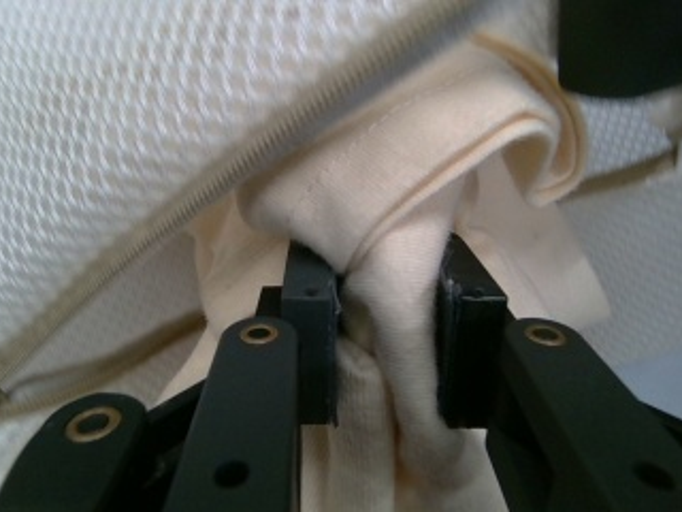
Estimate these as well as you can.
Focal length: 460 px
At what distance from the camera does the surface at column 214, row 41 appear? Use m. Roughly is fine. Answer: 0.08 meters.
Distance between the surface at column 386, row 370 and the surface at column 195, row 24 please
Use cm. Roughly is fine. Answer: 7 centimeters.
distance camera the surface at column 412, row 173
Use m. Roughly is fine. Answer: 0.08 meters.
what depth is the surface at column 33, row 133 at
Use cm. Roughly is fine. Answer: 9 centimeters.
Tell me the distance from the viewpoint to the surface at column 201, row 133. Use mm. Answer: 80 millimeters.
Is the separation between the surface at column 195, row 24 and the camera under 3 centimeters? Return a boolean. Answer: False
